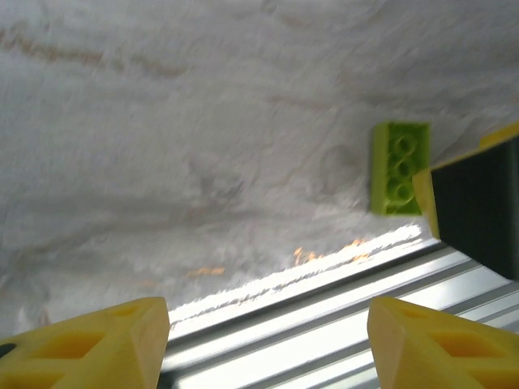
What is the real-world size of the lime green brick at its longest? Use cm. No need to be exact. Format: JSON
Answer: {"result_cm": 6}
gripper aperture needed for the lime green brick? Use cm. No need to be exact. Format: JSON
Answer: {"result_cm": 3}
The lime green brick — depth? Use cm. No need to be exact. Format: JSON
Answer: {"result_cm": 22}
